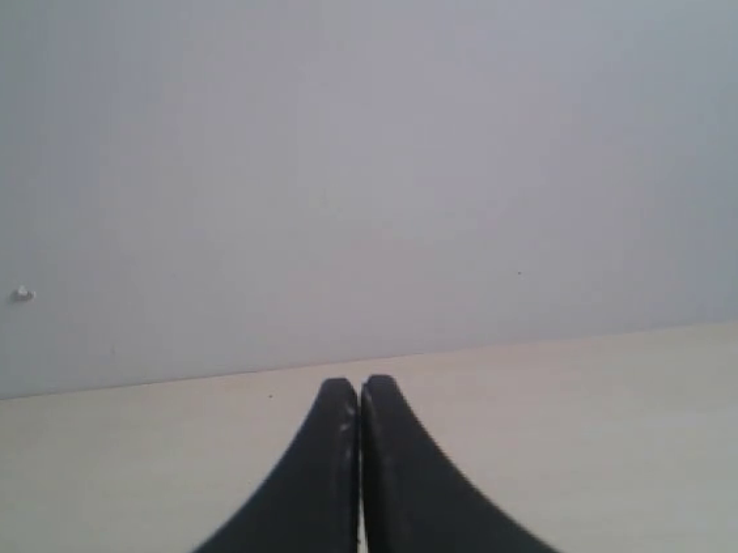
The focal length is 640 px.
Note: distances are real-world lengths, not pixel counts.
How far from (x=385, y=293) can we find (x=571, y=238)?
0.644ft

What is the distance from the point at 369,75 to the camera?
1.975ft

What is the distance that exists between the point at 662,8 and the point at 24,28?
588 mm

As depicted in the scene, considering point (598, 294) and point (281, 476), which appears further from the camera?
point (598, 294)

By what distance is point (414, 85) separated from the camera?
604 mm

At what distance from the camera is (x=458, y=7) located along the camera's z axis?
57.6cm

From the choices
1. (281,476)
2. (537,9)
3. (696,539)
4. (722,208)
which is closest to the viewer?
(281,476)

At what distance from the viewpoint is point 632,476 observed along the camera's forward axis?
1.583ft

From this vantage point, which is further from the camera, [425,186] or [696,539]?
[425,186]

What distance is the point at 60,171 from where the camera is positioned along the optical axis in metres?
0.66

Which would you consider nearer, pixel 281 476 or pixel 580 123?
pixel 281 476

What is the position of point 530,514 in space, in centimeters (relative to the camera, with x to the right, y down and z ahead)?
(11.1, 16.3, 45.9)

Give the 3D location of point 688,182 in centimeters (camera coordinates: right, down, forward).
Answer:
(30.5, -9.1, 62.8)

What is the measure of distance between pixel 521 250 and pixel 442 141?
0.14 meters

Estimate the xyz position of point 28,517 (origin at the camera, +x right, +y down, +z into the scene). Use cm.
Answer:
(-27.6, 19.4, 52.8)

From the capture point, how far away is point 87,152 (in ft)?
2.12

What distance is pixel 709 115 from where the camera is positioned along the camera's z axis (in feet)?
1.98

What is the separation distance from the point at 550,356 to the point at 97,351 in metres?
0.50

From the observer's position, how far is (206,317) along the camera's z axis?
710mm

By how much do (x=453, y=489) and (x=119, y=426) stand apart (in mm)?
634

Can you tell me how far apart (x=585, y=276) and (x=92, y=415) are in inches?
20.85

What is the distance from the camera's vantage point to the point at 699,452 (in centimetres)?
49.9

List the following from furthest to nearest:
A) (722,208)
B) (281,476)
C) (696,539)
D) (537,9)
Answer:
(722,208) > (537,9) > (696,539) > (281,476)
